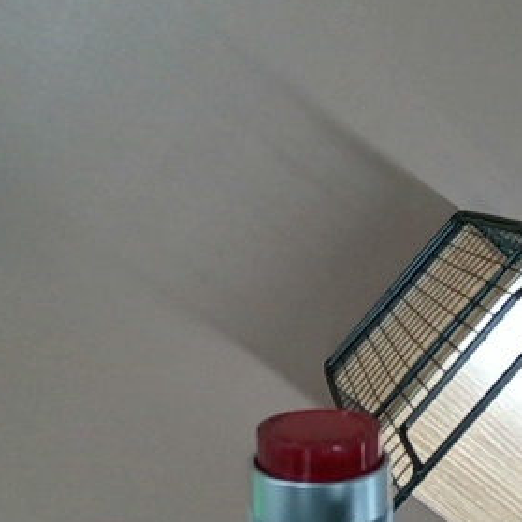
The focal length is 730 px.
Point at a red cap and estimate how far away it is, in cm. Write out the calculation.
Position in the image: (304, 446)
Opposite edges: (259, 446), (378, 446)
Apparent size = 378 − 259 = 119 px
Physical size ≈ 2.2 cm
Depth = focal length × physical size ÷ apparent size = 730 × 2.2 ÷ 119 = 13.5 cm
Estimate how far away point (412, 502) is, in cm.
58.9
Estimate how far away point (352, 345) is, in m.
0.545
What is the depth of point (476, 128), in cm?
52.1
